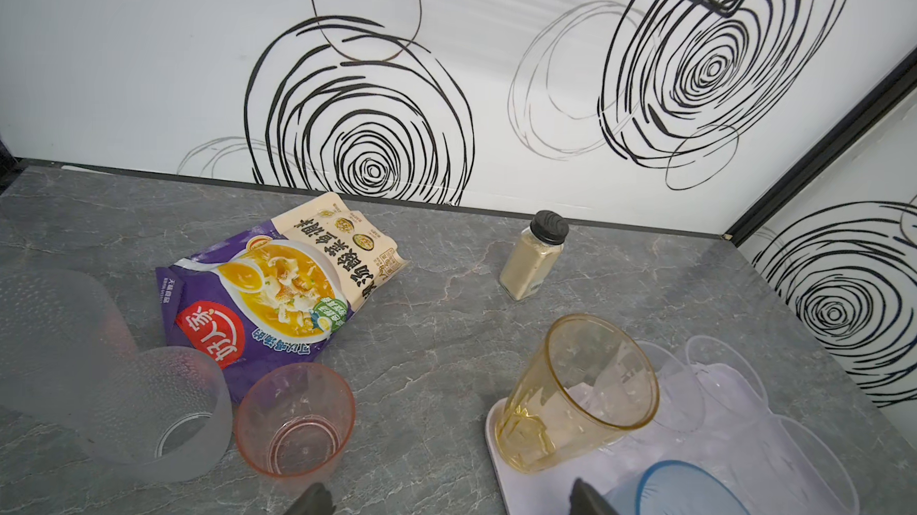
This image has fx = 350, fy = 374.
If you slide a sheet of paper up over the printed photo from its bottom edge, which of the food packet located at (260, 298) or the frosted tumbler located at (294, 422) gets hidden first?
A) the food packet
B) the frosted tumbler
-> B)
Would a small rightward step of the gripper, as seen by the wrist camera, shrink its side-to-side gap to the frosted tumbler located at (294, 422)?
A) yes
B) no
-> B)
